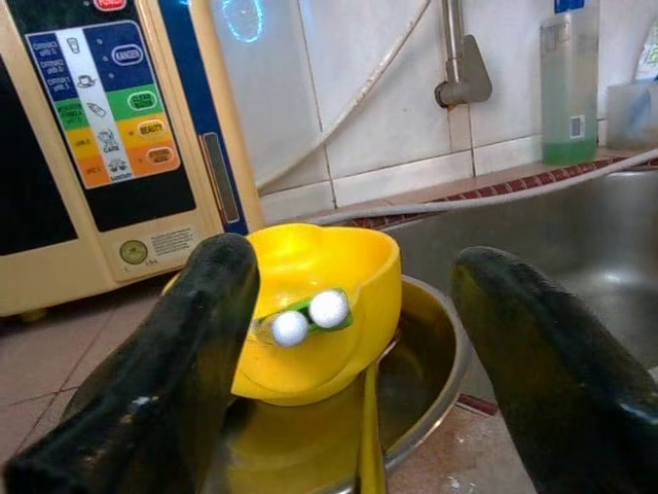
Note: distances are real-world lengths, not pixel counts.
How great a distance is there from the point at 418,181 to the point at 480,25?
0.657 feet

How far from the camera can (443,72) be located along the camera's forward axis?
0.504 meters

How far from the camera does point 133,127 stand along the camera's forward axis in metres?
0.287

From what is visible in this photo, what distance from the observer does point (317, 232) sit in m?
0.240

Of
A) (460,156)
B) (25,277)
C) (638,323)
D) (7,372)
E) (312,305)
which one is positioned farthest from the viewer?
(460,156)

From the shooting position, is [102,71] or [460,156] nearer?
[102,71]

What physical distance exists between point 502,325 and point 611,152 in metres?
0.574

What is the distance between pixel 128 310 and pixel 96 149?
12.2cm

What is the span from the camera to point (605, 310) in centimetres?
48.0

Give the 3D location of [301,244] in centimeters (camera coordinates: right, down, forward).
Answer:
(-1.9, -0.1, 24.3)

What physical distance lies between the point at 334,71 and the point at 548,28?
25.3 centimetres

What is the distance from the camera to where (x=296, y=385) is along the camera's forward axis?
0.503ft

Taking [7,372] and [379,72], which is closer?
[7,372]

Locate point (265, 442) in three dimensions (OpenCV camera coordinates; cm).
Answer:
(-2.9, 8.3, 17.5)

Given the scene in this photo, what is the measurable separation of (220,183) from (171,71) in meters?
0.083

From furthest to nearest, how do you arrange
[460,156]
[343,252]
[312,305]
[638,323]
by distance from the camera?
[460,156]
[638,323]
[343,252]
[312,305]

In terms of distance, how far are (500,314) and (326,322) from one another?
0.061m

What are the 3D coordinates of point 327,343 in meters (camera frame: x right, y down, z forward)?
(-0.002, 0.034, 0.146)

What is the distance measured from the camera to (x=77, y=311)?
335 mm

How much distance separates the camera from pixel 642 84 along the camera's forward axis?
499 mm

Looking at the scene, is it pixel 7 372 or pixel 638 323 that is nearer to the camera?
pixel 7 372

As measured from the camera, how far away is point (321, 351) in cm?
14.7

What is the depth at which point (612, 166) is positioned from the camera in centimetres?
47.0
